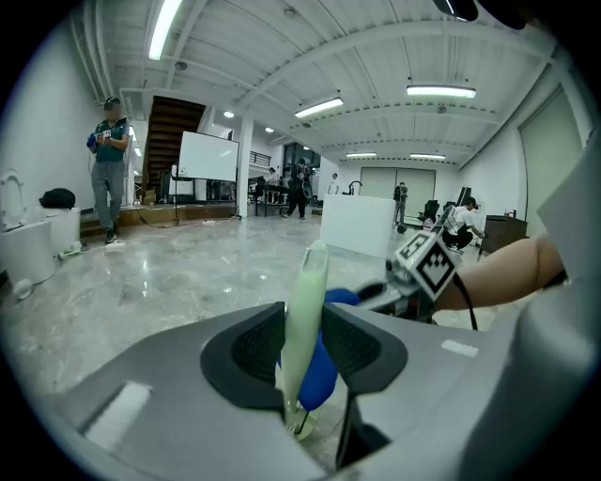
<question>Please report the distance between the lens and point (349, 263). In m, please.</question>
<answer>It's 1.077 m away.</answer>
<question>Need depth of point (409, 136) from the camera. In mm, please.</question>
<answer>3080 mm from the camera.</answer>
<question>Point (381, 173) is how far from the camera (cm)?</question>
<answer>Its depth is about 564.8 cm.</answer>
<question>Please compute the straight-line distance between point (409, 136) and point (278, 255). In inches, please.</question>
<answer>196.9 in or so.</answer>
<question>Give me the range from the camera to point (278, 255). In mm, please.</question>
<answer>Looks like 1136 mm.</answer>
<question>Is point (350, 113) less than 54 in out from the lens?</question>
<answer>no</answer>
